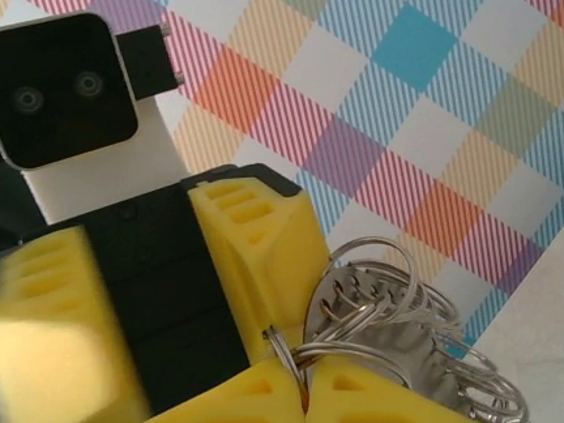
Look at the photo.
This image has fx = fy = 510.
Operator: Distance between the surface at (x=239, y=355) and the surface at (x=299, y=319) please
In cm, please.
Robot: 7.5
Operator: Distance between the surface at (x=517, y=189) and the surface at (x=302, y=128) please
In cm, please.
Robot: 32.6
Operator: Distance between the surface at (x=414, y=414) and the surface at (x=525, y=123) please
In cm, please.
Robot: 72.9
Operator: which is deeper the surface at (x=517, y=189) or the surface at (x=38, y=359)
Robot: surface at (x=517, y=189)
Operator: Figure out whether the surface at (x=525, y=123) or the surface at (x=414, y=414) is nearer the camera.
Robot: surface at (x=414, y=414)
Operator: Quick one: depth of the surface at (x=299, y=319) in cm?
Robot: 10.6
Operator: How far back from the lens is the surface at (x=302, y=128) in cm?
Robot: 70.3
